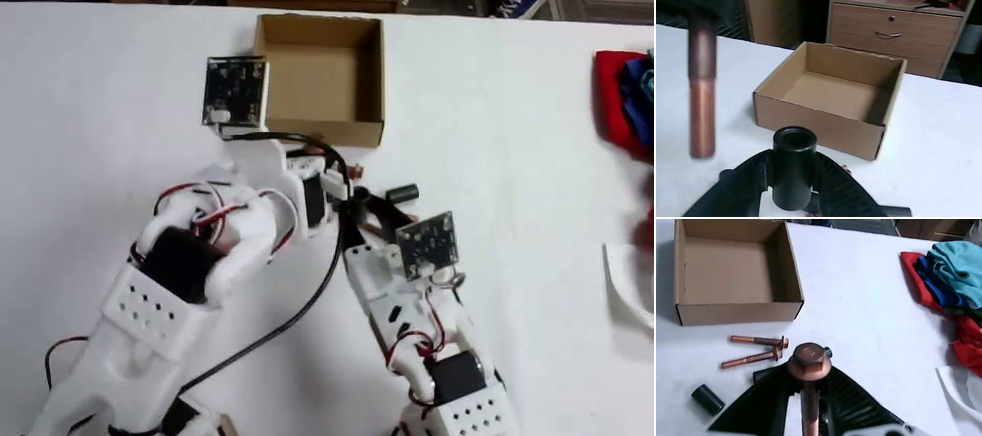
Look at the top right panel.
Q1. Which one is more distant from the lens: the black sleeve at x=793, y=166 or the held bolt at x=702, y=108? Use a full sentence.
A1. From the camera's viewpoint, the farther of the black sleeve at x=793, y=166 and the held bolt at x=702, y=108 is the black sleeve.

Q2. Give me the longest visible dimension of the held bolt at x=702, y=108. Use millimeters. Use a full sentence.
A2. At its longest, the held bolt at x=702, y=108 measures roughly 52 millimetres.

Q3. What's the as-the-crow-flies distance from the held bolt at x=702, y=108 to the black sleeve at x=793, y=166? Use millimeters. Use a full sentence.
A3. Going straight from the held bolt at x=702, y=108 to the black sleeve at x=793, y=166 covers 48 millimetres.

